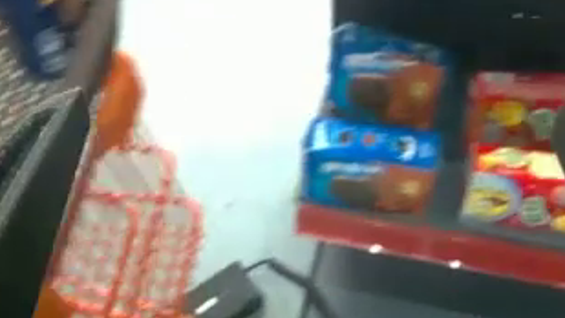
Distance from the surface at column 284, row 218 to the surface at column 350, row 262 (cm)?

~20.4 centimetres

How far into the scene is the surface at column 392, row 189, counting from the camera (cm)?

It's about 64.8 centimetres away.

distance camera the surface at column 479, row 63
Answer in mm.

The camera is 728 millimetres from the surface at column 479, row 63.

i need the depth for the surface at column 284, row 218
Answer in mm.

Roughly 1301 millimetres from the viewpoint.

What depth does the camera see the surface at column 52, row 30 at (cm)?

That's 38.5 centimetres.

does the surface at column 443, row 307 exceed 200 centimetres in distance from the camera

no

